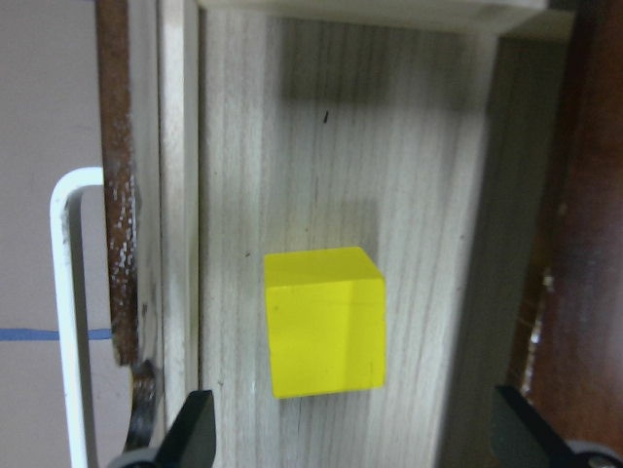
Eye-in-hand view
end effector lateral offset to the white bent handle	11.2 cm to the left.
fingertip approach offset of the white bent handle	2.5 cm.
